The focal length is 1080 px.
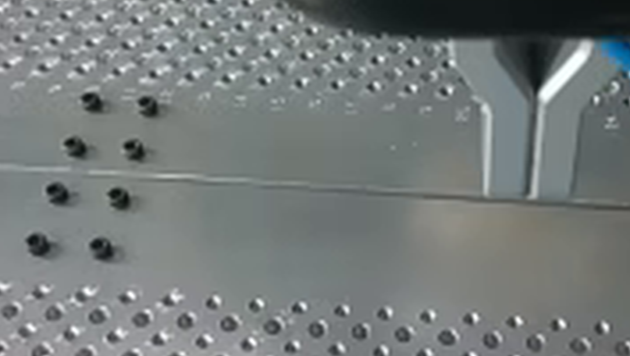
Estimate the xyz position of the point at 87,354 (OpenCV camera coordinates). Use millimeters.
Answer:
(-100, 78, 506)

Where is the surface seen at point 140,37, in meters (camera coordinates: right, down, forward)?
(-0.097, -0.079, 0.621)

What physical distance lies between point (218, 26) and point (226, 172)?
10.5 centimetres

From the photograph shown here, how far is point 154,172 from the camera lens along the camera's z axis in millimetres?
563

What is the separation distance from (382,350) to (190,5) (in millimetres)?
249

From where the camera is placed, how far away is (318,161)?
0.559 metres

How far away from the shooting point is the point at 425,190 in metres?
0.542

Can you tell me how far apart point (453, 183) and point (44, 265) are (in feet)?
0.655

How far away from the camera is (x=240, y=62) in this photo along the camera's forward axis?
0.604 meters

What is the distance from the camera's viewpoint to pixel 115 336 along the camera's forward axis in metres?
0.510

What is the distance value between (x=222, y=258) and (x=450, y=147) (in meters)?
0.129

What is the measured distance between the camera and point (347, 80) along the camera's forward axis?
59.2 centimetres

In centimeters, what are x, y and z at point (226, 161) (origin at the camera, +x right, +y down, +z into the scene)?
(-4.5, -0.8, 56.3)

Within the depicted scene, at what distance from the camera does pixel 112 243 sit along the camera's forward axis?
53.8 centimetres

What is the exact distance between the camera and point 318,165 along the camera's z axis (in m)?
0.557

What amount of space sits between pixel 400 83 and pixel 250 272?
0.456ft

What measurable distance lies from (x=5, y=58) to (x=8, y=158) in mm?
73

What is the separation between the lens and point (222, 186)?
0.554 metres
